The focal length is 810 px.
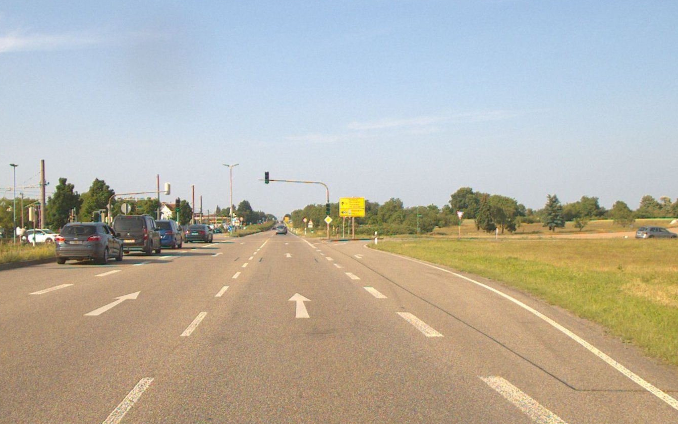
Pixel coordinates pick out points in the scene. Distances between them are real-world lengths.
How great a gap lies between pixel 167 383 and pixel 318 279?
14.8m

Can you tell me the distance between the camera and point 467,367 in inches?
342

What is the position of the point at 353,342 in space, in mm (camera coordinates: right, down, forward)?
(179, 1591, 10449)

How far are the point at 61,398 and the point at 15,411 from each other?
0.50m

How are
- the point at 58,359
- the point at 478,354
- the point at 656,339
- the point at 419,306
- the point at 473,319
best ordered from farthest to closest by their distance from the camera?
1. the point at 419,306
2. the point at 473,319
3. the point at 656,339
4. the point at 478,354
5. the point at 58,359

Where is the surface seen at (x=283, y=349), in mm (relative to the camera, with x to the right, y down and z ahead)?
(-668, 1579, 9768)

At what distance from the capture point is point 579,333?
1166 centimetres

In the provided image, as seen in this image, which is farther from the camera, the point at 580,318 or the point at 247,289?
the point at 247,289

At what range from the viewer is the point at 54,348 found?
380 inches

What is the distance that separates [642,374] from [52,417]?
19.0 feet

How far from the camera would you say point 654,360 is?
9.40m

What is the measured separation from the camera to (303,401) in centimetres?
695

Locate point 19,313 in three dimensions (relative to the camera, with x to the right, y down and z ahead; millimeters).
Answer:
(-5207, 1582, 13030)

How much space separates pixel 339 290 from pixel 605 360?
9.70 metres

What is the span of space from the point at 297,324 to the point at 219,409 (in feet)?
18.4

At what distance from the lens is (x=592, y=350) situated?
33.3ft

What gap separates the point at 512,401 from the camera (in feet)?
23.1

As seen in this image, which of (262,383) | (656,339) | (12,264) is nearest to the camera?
(262,383)

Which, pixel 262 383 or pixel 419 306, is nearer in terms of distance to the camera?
pixel 262 383

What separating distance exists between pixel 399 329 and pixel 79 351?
4573mm

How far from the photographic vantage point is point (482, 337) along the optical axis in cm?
1097

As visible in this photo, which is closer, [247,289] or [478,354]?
[478,354]

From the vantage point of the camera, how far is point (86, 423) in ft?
19.8
